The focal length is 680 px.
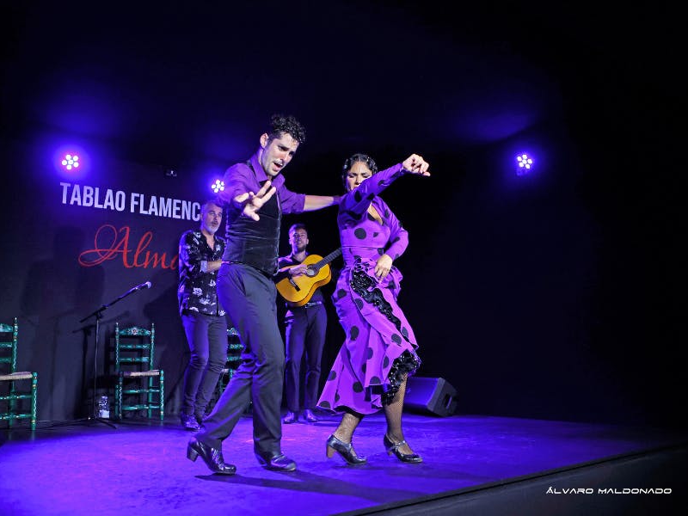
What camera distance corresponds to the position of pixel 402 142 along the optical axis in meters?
7.03

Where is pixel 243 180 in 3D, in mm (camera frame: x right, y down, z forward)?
(-488, -379, 3292)

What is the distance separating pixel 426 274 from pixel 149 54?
3966 mm

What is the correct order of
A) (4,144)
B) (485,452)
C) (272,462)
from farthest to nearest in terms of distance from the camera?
(4,144), (485,452), (272,462)

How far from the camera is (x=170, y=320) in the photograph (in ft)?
23.6

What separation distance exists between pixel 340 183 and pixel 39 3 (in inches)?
179

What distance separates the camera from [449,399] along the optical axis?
6.47m

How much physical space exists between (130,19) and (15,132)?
8.17 feet

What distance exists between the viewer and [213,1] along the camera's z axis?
4194 millimetres

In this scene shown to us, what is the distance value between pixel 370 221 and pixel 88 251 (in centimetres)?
396

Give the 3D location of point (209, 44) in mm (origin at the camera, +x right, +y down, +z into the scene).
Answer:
(-956, -1518, 4796)

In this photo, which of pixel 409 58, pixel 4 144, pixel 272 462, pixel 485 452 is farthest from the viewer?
pixel 4 144

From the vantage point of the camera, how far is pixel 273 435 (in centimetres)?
328

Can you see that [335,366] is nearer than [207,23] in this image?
Yes

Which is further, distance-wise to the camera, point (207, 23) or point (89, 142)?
point (89, 142)

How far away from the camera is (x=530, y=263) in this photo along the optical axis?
6.72m

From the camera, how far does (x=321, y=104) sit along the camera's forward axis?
6017mm

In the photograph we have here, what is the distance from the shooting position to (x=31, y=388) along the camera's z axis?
235 inches

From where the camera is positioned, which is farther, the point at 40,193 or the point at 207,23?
the point at 40,193

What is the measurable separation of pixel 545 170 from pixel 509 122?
1.98ft

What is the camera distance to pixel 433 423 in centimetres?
583

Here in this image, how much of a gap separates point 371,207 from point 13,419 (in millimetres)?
3925

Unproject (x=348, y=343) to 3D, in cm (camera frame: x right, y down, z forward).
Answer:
(3, 46, 368)
